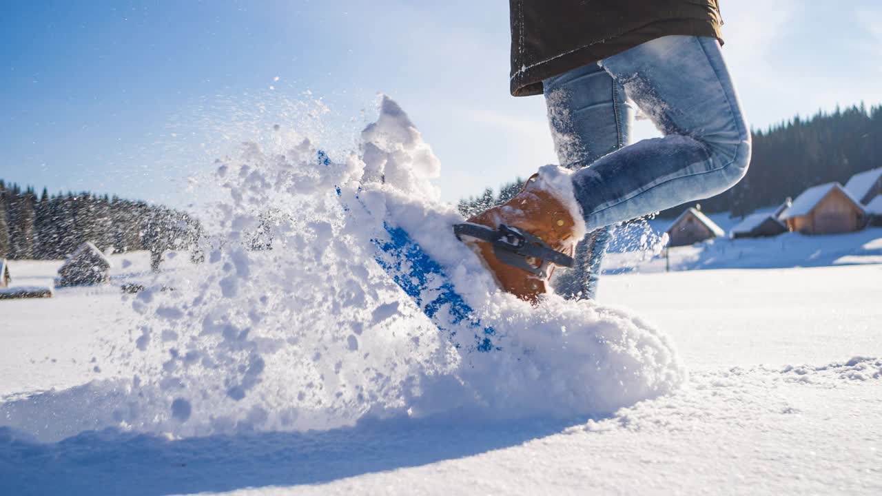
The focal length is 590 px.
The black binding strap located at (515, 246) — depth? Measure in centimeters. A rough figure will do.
109 centimeters.
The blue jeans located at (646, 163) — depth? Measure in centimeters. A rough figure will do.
111 centimeters.
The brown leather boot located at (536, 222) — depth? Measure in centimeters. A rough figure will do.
111 centimeters.
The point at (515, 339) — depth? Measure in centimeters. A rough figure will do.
108 centimeters.
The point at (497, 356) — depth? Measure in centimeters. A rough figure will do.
106 centimeters.
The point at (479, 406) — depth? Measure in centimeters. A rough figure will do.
101 centimeters.
